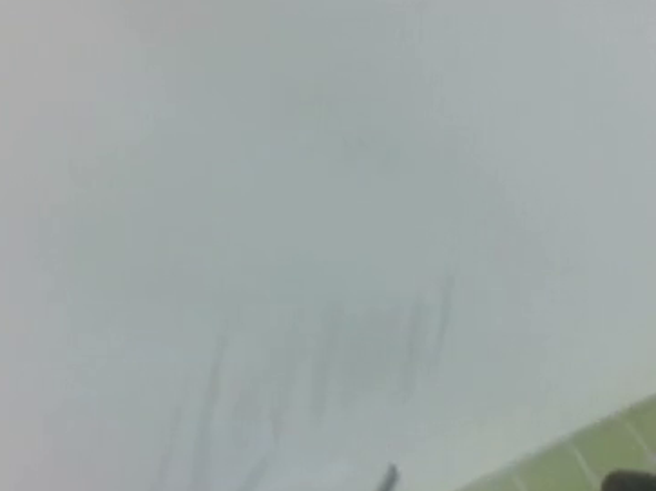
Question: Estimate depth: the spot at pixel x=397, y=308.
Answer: 46.8 centimetres.

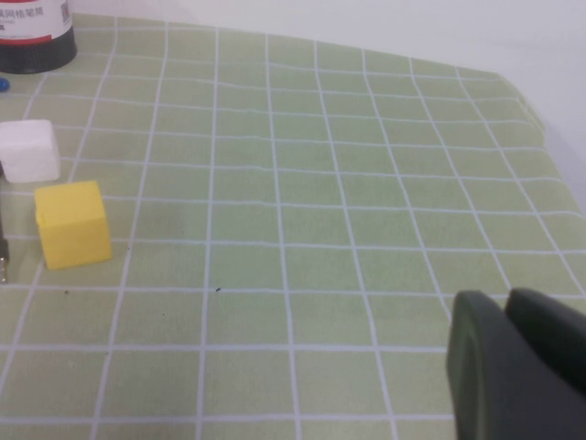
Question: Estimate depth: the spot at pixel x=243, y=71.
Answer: 53.7 centimetres.

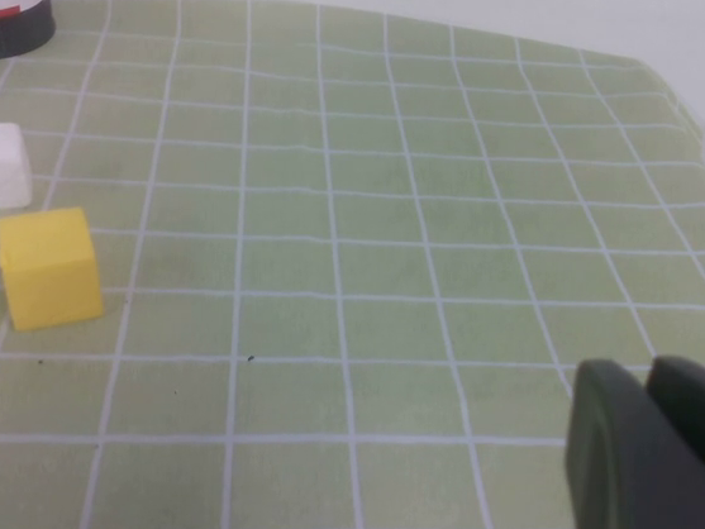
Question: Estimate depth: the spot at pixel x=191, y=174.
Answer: 42.2 centimetres.

